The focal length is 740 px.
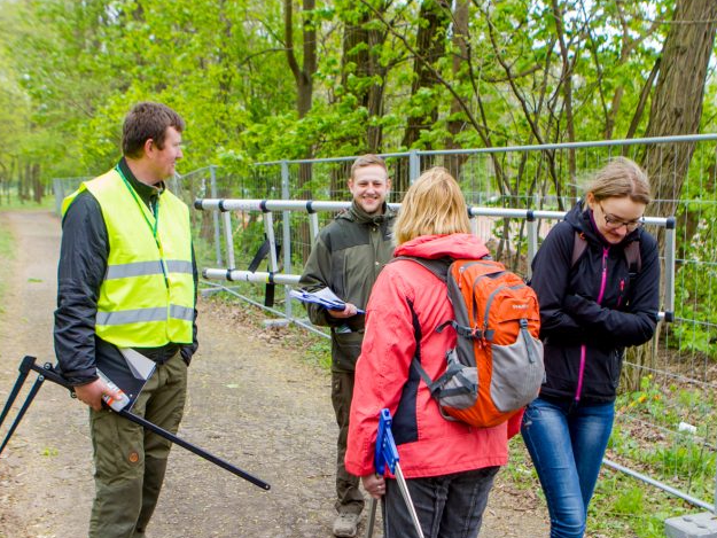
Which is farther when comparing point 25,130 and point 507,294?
point 25,130

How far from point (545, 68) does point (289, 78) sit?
814cm

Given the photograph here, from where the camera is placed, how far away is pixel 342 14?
32.5ft

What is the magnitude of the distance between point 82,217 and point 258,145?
34.4ft

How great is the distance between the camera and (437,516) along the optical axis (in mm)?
2434

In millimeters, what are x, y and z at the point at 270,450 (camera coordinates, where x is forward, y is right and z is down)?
(5368, -648, 1326)

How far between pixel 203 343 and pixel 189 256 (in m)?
5.56

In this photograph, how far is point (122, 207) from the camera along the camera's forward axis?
2.97 metres

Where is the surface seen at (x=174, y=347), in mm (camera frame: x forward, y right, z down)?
(3176, -797, 338)

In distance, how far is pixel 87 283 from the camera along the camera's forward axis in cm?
286

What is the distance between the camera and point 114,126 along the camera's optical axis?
712 inches

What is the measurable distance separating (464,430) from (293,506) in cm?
235

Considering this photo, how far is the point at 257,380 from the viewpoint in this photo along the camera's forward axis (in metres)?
7.20

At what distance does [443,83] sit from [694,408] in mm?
5182

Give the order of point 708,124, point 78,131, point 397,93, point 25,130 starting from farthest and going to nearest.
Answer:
point 25,130 > point 78,131 > point 397,93 > point 708,124

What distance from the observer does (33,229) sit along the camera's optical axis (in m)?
27.8

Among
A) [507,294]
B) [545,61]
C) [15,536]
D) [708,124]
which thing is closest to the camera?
[507,294]

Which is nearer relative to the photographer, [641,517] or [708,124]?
[641,517]

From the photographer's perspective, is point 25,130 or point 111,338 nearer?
point 111,338

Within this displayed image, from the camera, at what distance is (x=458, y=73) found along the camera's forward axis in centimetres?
927

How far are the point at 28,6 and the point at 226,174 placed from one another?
18.9 meters

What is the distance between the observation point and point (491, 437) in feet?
7.99

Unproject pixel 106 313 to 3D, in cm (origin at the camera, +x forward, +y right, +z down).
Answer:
(295, -102, 18)
